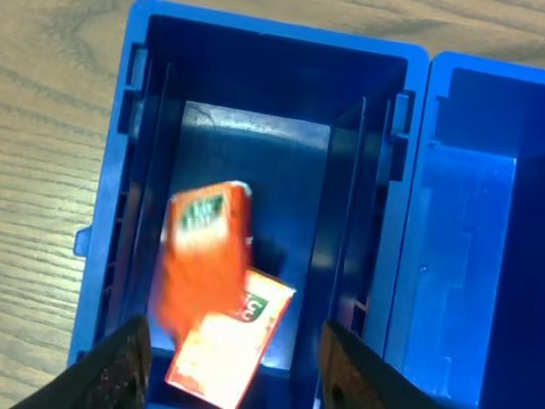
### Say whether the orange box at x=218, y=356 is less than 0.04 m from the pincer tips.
no

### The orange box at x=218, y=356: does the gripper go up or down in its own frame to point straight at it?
down

